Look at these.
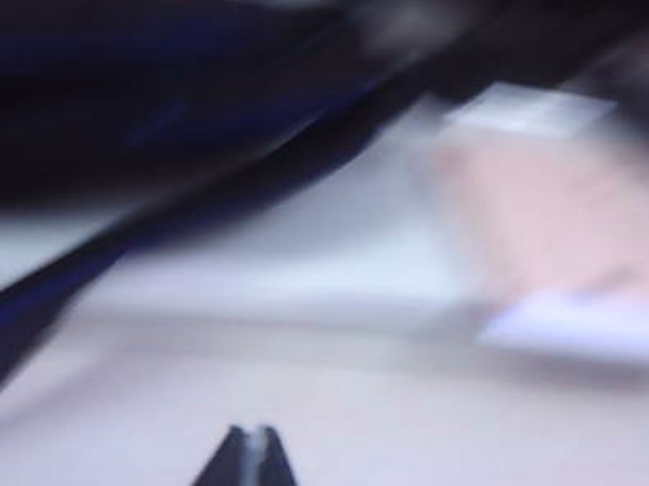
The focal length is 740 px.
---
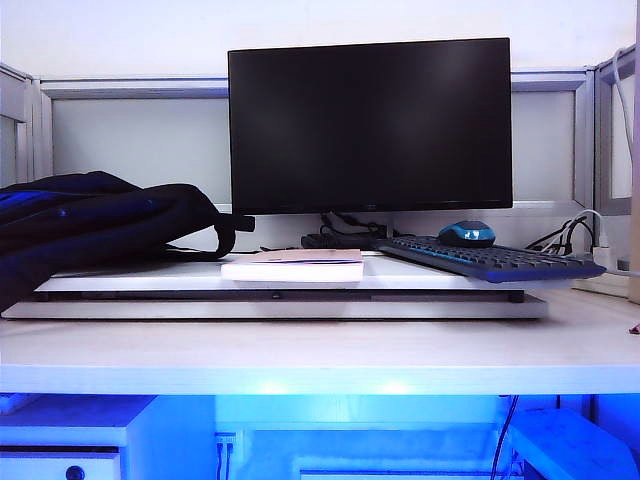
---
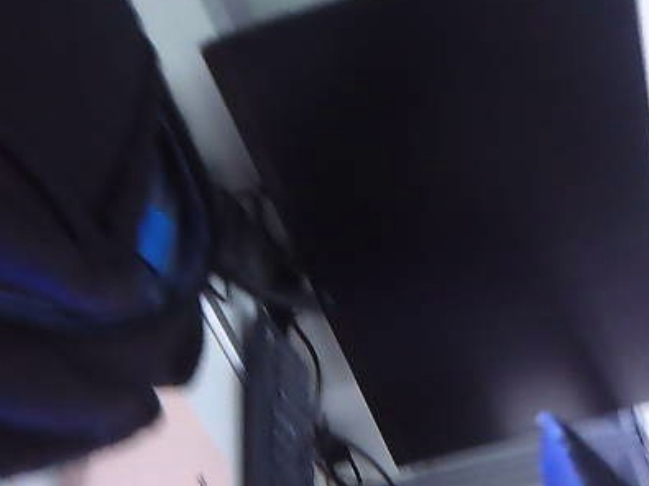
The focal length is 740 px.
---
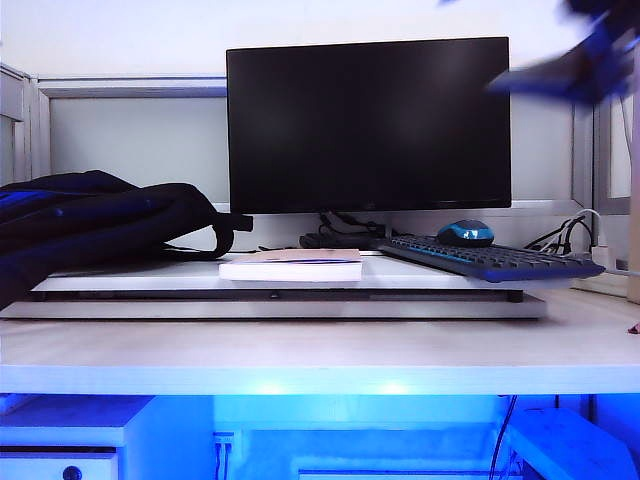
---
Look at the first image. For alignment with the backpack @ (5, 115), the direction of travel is left.
